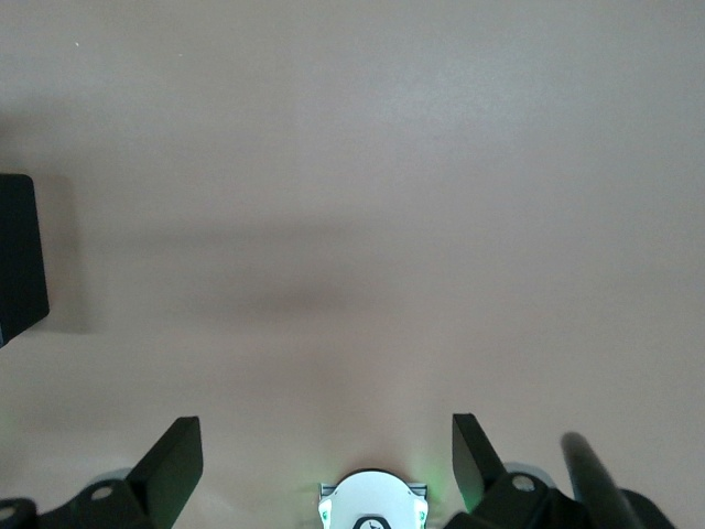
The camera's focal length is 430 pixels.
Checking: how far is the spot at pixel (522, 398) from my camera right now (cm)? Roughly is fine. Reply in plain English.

Relative to the camera, the spot at pixel (522, 398) sits at a depth of 69cm.

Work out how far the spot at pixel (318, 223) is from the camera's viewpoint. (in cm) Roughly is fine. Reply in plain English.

The spot at pixel (318, 223) has a depth from the camera of 63cm.

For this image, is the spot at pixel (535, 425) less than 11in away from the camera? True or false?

False.

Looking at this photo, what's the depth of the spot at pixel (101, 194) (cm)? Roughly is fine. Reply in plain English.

From the lens, the spot at pixel (101, 194) is about 63cm away.

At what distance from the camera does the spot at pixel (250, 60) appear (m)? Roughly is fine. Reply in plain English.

The spot at pixel (250, 60) sits 0.58m from the camera.

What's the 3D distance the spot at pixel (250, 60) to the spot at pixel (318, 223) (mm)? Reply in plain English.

The spot at pixel (250, 60) and the spot at pixel (318, 223) are 241mm apart.

